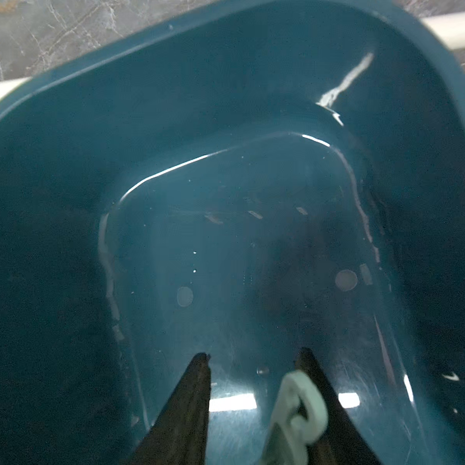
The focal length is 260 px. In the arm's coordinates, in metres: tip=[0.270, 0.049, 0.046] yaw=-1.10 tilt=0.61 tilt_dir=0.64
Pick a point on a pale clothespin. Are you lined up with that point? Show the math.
Pale clothespin: pixel (297, 407)
Going straight down, the gripper lands at: (268, 346)
Offset right in the picture: about 0.012 m
Offset up in the picture: about -0.001 m
Picture right, in the arm's axes = (cos(yaw), sin(yaw)) = (cos(-1.10), sin(-1.10)) = (0.454, -0.891)
Picture up, in the arm's axes = (-sin(yaw), cos(yaw)) = (0.891, 0.454)
Move = offset right * picture right + offset up * picture up = 0.012 * (0.454, -0.891) + (-0.001) * (0.891, 0.454) = (0.005, -0.011) m
Target = tip + move = (0.270, 0.049) + (0.005, -0.011) = (0.275, 0.038) m
Distance to move = sqrt(0.005^2 + (-0.011)^2) = 0.012 m
Lined up (within 0.02 m)? 0.012 < 0.02, so yes
